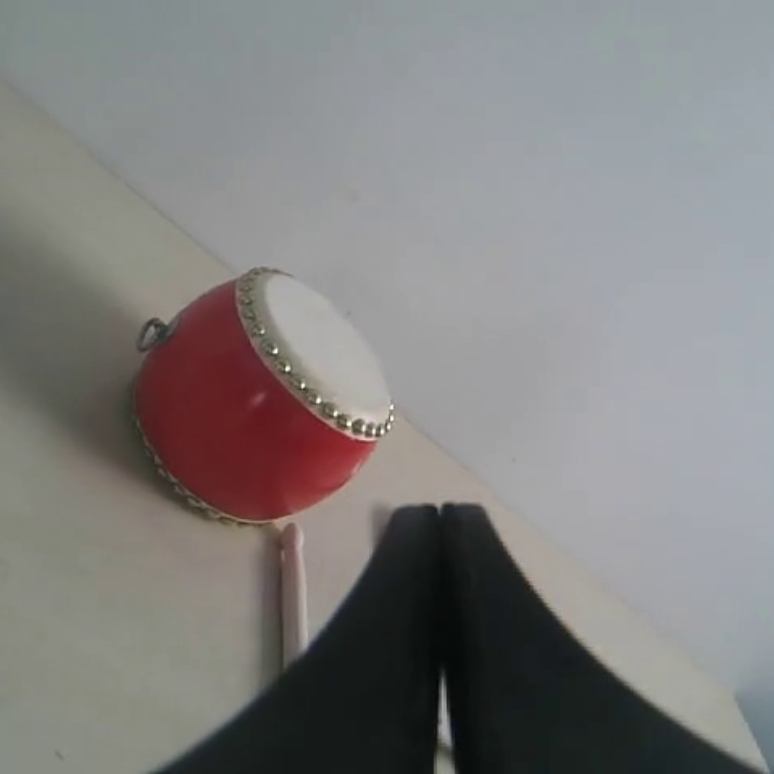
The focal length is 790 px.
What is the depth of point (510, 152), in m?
0.654
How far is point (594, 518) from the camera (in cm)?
88.9
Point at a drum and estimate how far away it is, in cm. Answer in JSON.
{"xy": [249, 405], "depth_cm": 40.3}
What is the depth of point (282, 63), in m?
0.599
